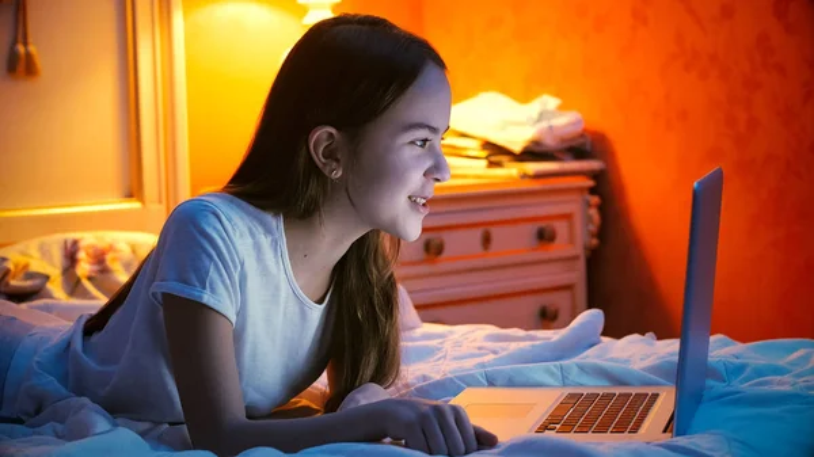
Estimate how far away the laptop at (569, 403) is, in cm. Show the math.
Opposite edges: (457, 405), (721, 168)
Actual size ≈ 38.6 cm
Size in pixels = √((721 − 457)² + (405 − 168)²) = 355 px
Focal length ≈ 1090 px
Distance = focal length × actual size / size in pixels = 1090 × 38.6 / 355 = 118.5 cm
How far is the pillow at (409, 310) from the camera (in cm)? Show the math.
Opposite edges: (398, 284), (417, 328)
Actual size ≈ 8.8 cm
Size in pixels = √((417 − 398)² + (328 − 284)²) = 48 px
Distance = focal length × actual size / size in pixels = 1090 × 8.8 / 48 = 199.8 cm
